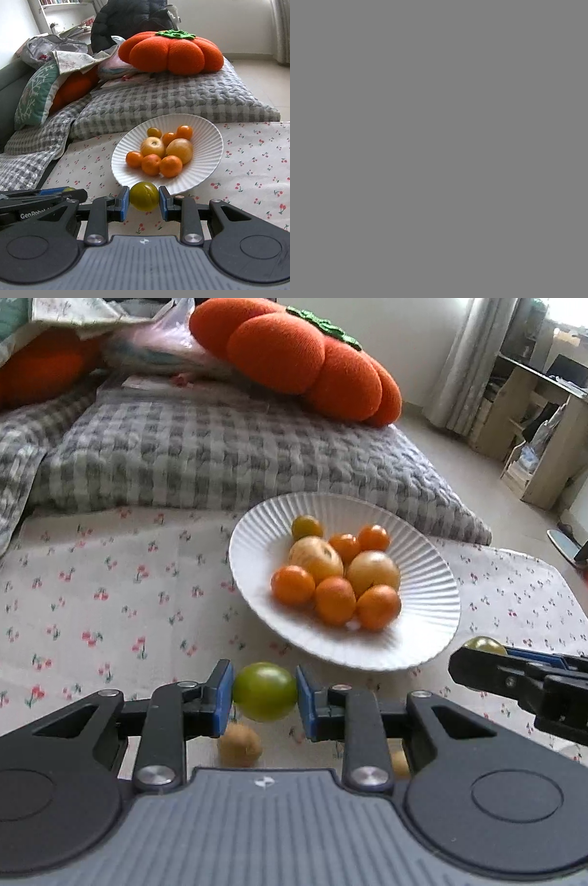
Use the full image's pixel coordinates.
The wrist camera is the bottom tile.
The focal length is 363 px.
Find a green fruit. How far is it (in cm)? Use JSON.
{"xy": [265, 690], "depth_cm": 13.8}
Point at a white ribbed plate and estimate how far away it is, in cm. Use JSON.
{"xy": [430, 575], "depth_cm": 32.9}
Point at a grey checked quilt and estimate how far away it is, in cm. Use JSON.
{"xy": [226, 449], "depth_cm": 38.0}
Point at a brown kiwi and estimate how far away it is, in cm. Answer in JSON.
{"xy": [240, 745], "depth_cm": 21.0}
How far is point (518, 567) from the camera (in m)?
0.45
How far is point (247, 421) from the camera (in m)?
0.43
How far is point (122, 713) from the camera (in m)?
0.09
